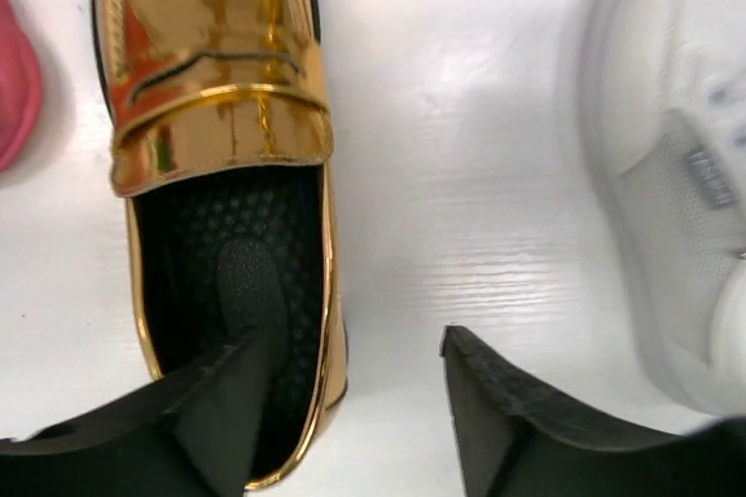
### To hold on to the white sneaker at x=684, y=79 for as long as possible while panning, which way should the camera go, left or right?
Right

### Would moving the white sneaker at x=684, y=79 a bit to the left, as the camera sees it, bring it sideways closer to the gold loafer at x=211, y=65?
Yes

